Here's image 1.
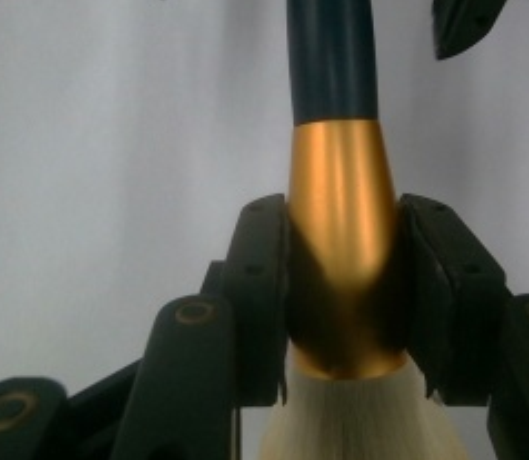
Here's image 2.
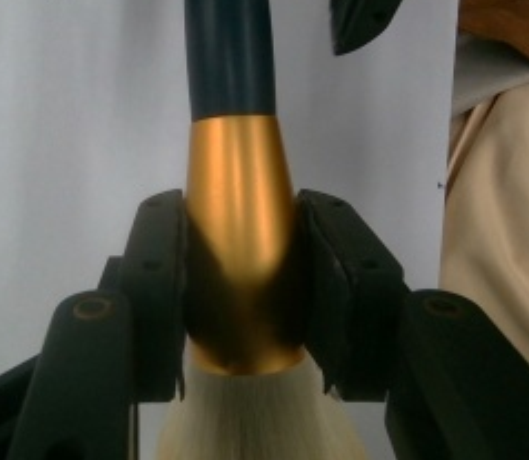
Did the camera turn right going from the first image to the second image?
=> yes
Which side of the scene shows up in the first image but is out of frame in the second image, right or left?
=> left
